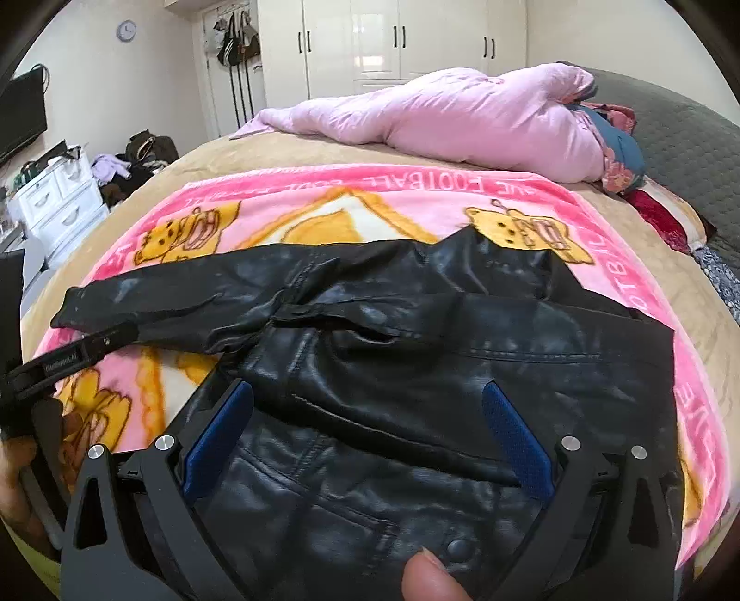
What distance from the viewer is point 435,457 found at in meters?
0.16

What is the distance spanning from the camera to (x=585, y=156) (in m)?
0.57

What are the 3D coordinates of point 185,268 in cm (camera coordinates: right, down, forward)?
(-24.6, -4.7, 32.5)

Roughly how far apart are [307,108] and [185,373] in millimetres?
1063

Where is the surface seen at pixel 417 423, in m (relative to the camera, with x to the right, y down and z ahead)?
(0.033, 0.080, 0.174)

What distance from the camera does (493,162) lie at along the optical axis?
2.078 ft

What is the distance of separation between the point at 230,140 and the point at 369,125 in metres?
0.90

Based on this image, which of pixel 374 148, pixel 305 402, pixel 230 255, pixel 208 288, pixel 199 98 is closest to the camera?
pixel 305 402

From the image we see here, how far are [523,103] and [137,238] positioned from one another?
36.59 inches

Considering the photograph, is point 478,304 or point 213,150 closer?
point 478,304

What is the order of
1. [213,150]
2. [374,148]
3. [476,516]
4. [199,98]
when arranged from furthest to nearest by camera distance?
[199,98] > [213,150] > [374,148] > [476,516]

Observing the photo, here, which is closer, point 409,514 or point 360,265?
point 409,514

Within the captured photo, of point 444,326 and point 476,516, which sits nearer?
point 476,516

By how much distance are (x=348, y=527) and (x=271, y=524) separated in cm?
4.9

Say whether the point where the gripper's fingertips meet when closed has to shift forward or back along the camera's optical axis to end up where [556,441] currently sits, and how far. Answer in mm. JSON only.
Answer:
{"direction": "back", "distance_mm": 65}

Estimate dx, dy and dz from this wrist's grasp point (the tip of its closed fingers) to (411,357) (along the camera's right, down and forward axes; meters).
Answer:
(0.032, 0.004, 0.080)

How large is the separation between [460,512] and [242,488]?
144mm

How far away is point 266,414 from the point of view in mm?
201

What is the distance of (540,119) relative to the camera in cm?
50.9

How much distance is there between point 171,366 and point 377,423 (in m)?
0.22

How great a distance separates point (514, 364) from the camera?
0.640 ft

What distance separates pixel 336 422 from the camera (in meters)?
0.18

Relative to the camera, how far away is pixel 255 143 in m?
1.01

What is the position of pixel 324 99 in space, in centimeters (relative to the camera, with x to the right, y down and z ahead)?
(-17.0, -80.7, 90.2)

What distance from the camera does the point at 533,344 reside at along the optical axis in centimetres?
20.1

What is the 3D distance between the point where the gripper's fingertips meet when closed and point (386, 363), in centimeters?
8.0

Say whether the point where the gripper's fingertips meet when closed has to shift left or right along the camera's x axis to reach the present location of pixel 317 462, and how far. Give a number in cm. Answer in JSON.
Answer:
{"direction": "left", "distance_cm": 3.6}
